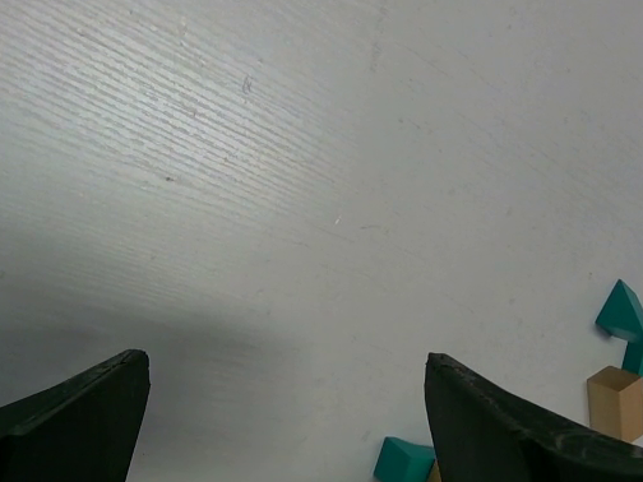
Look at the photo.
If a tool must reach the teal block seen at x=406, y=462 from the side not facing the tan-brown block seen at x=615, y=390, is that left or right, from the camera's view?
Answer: Left.
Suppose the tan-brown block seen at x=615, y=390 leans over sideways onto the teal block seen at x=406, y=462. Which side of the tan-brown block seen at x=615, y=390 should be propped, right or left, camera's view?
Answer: Left.
